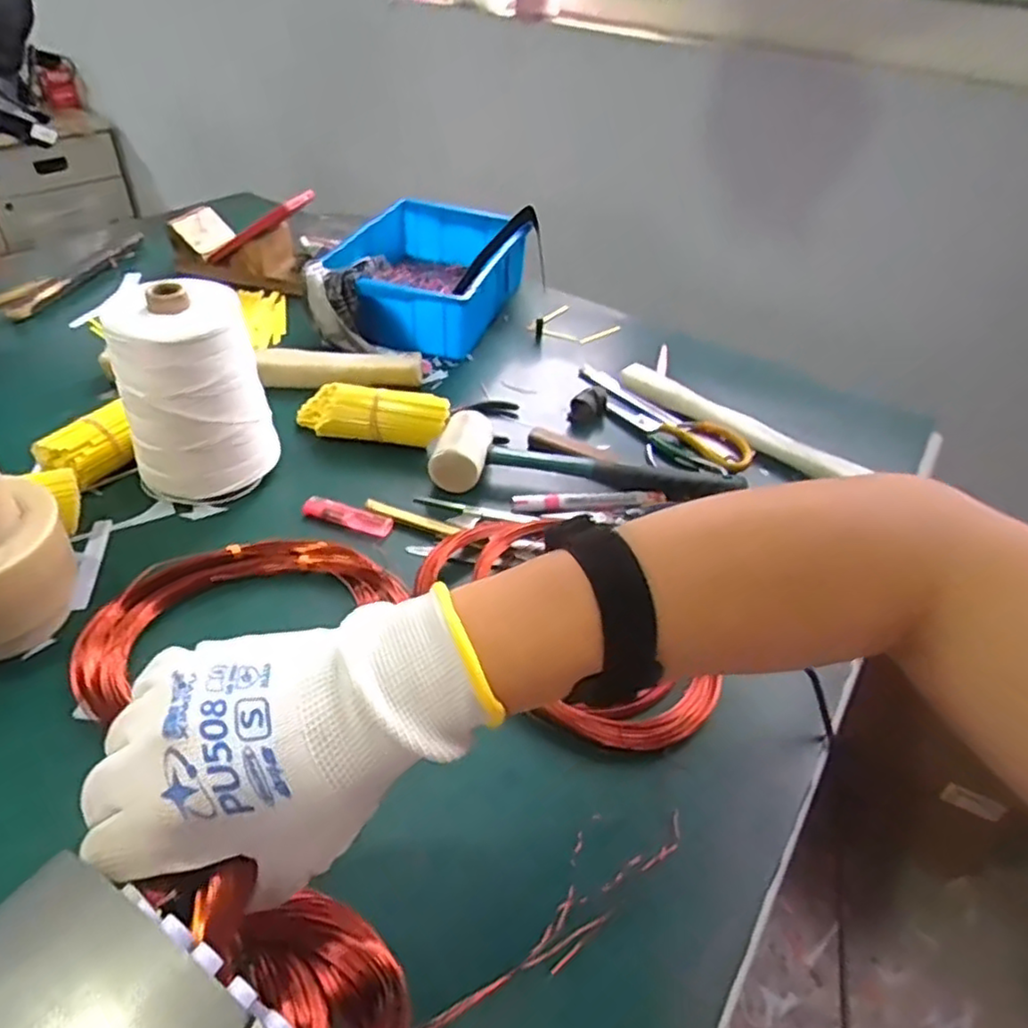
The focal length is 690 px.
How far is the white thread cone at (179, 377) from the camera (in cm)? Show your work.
Edge pixels: (160, 280), (221, 500)
Actual size ≈ 19.2 cm
Size in the image = √((221 - 160)² + (500 - 280)²) = 228 px
Distance = focal length × actual size / size in the image = 690 × 19.2 / 228 = 58.1 cm
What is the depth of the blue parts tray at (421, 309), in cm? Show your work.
Edge pixels: (325, 254), (514, 294)
Actual size ≈ 25.5 cm
Size in the image = √((514 - 325)² + (294 - 254)²) = 193 px
Distance = focal length × actual size / size in the image = 690 × 25.5 / 193 = 91.2 cm
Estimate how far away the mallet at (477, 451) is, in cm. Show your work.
Edge pixels: (427, 469), (744, 479)
Actual size ≈ 30.3 cm
Size in the image = √((744 - 427)² + (479 - 469)²) = 317 px
Distance = focal length × actual size / size in the image = 690 × 30.3 / 317 = 66.0 cm
